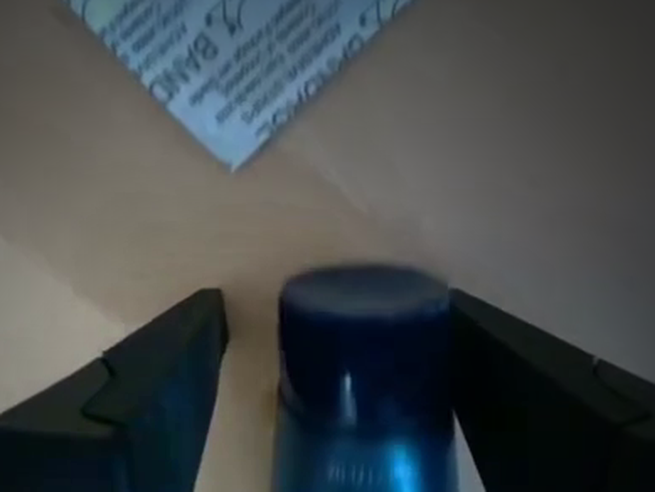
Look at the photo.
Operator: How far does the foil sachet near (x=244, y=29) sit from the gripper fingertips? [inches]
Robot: Distance is 2.3 in.
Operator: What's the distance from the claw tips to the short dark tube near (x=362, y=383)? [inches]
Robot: Something like 0.9 in.
